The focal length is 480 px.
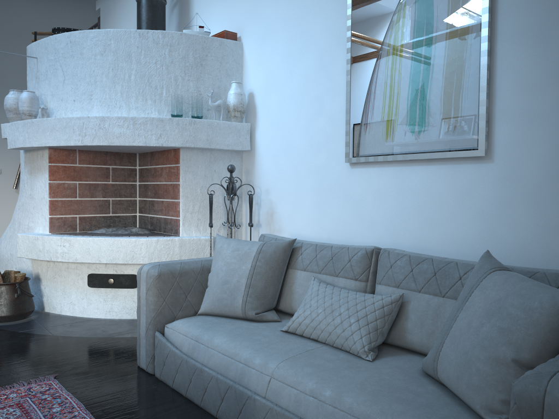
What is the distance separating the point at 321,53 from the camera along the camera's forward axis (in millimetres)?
3438

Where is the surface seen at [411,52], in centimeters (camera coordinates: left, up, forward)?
(-77, 92, 282)

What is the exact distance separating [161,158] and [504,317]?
3216mm

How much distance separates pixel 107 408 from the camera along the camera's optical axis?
2.29 meters

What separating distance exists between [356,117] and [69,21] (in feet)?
21.3

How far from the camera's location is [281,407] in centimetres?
186

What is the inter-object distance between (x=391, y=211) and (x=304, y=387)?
4.82 feet

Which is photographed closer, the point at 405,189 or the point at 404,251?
the point at 404,251

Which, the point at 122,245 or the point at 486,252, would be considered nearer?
the point at 486,252

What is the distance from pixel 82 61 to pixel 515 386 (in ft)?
12.5

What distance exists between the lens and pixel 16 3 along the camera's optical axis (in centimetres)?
727

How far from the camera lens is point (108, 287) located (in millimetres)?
3867

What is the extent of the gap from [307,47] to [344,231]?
1.38m

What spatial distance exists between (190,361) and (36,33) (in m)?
3.37

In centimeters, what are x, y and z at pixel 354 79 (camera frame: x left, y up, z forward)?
(-49, 85, 316)

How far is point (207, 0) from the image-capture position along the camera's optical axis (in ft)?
15.0

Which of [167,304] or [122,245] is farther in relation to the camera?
[122,245]

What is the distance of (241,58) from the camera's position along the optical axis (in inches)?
163

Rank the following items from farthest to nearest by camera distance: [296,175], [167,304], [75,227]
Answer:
[75,227]
[296,175]
[167,304]

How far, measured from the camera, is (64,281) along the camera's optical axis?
3.98m

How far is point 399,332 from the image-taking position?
2.11m

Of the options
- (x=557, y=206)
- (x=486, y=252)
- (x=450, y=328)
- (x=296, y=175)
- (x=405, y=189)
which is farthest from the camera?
(x=296, y=175)

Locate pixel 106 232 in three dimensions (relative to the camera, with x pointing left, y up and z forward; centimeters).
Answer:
(146, -20, 409)
